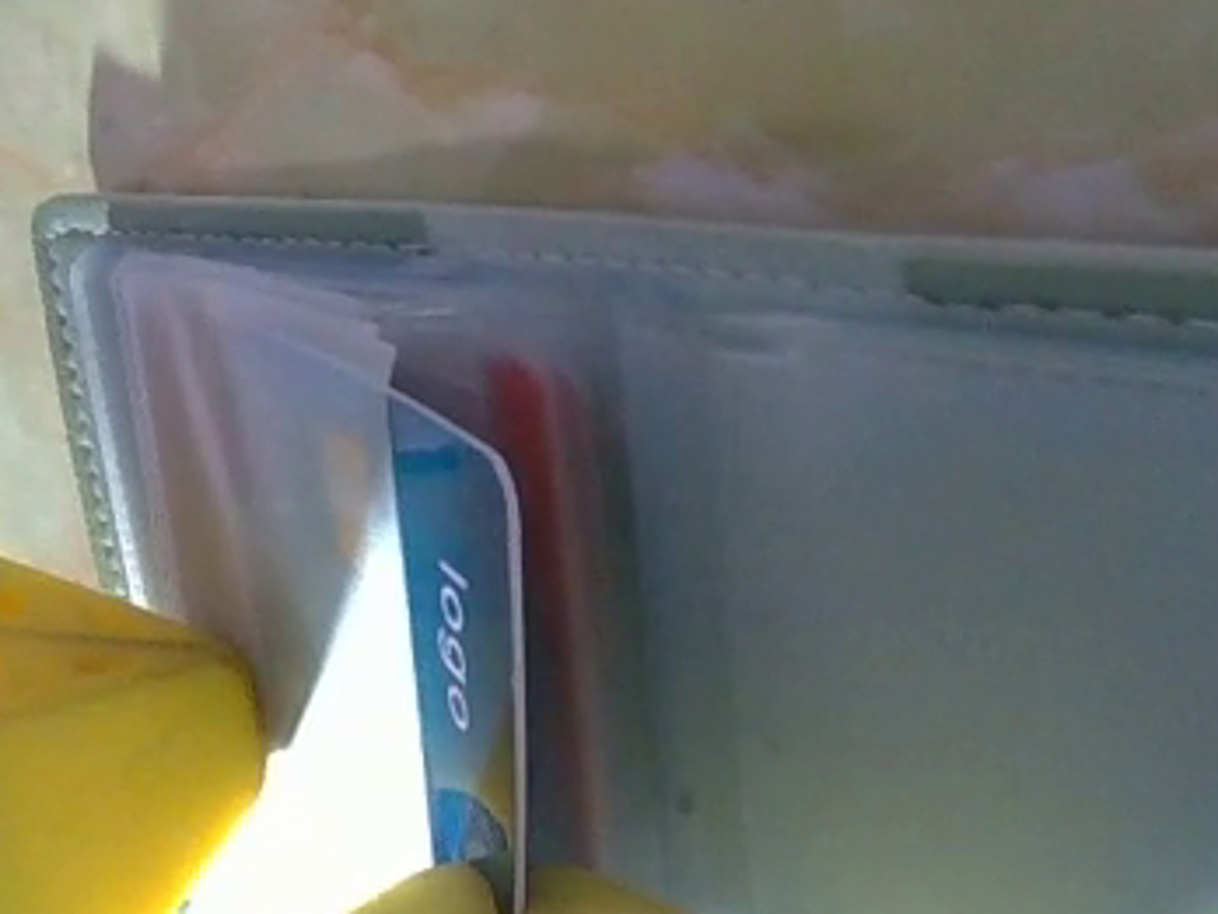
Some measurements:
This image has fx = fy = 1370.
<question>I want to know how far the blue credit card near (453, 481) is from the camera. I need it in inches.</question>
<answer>Somewhere near 3.8 in.</answer>
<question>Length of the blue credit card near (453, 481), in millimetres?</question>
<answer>I make the blue credit card near (453, 481) about 31 mm.</answer>
